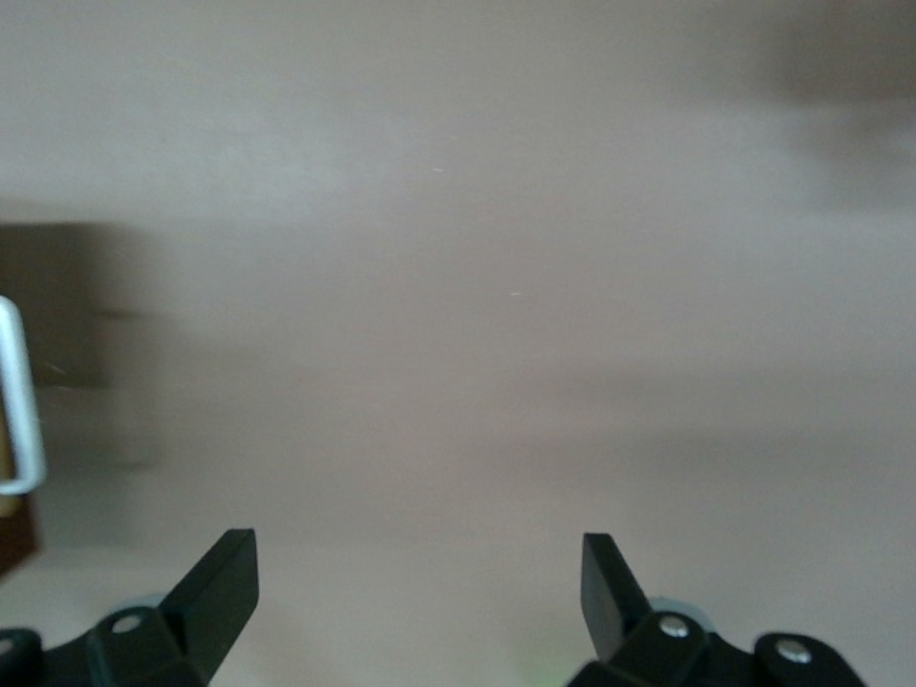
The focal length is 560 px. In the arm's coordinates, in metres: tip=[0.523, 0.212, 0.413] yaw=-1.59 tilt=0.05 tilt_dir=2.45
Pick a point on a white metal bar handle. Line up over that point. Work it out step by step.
White metal bar handle: at (17, 390)
Spot straight below the gripper: (460, 340)
Gap right in the picture ≈ -0.354 m
Gap up in the picture ≈ -0.017 m
Picture right, in the arm's axes = (cos(yaw), sin(yaw)) = (cos(-1.59), sin(-1.59)) = (-0.019, -1.000)
Picture up, in the arm's axes = (-sin(yaw), cos(yaw)) = (1.000, -0.019)
Move = gap right × picture right + gap up × picture up = -0.354 × (-0.019, -1.000) + (-0.017) × (1.000, -0.019) = (-0.010, 0.354) m
Goal = tip + move = (0.523, 0.212) + (-0.010, 0.354) = (0.513, 0.566) m
Distance to move = √((-0.010)² + 0.354²) = 0.354 m
Lined up to begin with (within 0.02 m)? 0.354 ≥ 0.02, so no
